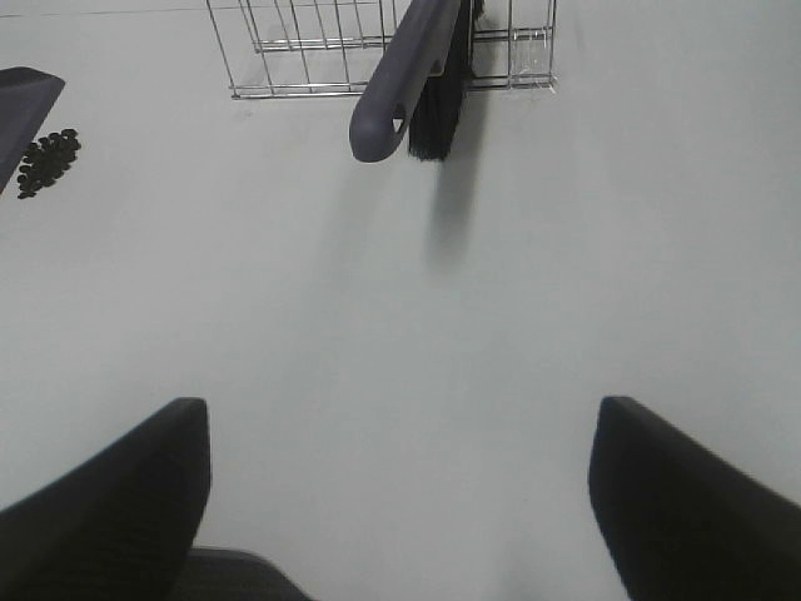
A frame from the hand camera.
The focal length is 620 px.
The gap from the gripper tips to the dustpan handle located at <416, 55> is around 0.29 m.
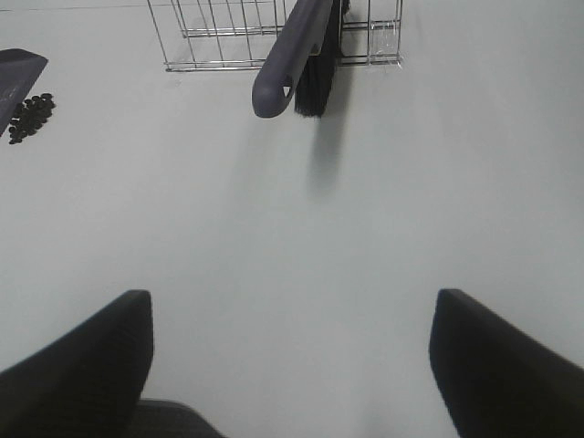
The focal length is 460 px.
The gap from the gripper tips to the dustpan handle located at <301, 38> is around 0.29 m.
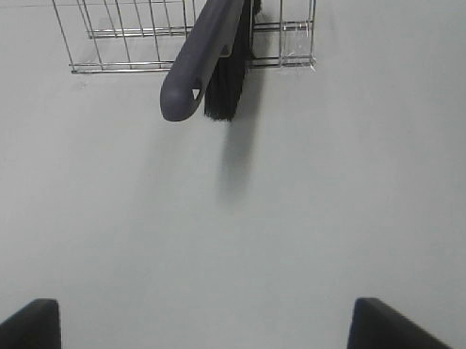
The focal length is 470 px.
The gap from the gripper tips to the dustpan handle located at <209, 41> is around 0.29 m.
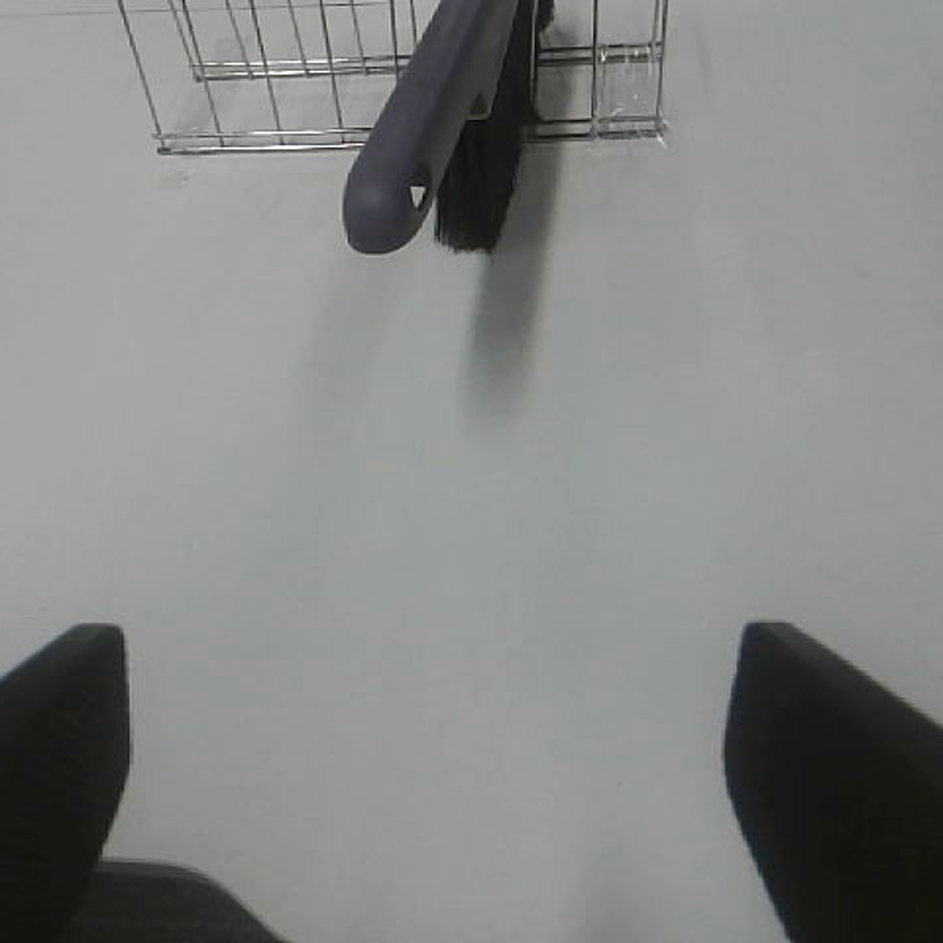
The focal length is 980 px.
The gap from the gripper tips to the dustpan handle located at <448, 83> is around 0.29 m.
